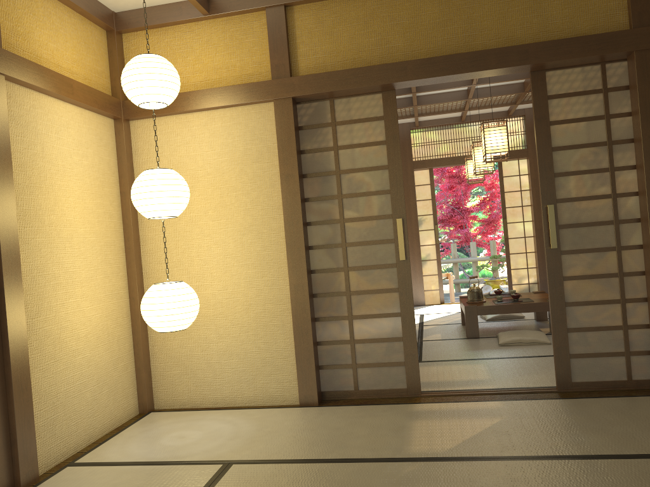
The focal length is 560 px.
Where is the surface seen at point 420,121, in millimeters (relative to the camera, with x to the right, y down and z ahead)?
(1545, -1977, 9106)

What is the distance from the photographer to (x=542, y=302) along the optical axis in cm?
590

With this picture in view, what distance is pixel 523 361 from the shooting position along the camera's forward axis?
4.83m

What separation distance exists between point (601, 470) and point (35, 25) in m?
3.96

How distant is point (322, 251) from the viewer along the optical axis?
421 cm

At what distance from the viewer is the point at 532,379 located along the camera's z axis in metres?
4.23

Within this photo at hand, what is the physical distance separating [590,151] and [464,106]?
4.41 metres

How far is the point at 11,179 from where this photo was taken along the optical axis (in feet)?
10.1

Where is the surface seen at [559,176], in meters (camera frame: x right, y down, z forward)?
(1.62, -0.46, 3.90)

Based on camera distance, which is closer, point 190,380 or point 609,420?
point 609,420

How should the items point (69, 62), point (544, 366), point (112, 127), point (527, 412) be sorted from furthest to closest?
point (544, 366), point (112, 127), point (69, 62), point (527, 412)

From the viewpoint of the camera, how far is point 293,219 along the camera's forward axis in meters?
4.06

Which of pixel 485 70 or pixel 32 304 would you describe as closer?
pixel 32 304

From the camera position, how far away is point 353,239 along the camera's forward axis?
164 inches

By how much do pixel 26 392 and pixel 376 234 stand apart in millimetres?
2430

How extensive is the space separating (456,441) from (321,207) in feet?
6.24

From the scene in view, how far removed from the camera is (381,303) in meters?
4.14

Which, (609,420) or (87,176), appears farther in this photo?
(87,176)

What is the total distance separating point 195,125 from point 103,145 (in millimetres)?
675

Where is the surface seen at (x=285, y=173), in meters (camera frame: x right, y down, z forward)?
(-0.28, -0.51, 4.06)

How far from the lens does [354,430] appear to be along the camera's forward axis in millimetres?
3425

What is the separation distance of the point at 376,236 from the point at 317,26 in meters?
1.57

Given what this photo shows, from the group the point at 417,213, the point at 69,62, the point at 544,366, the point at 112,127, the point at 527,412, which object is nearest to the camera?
the point at 527,412
